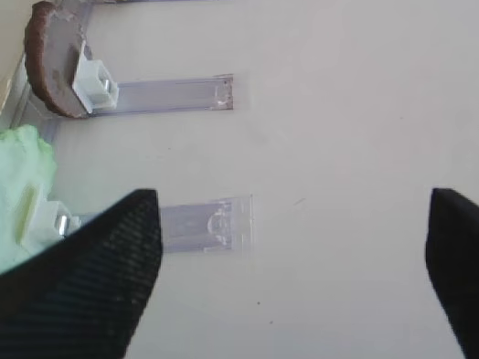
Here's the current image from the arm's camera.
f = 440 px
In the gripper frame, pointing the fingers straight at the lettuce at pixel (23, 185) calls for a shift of 17 centimeters left and 7 centimeters down.
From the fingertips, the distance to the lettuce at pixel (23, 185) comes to 24 centimeters.
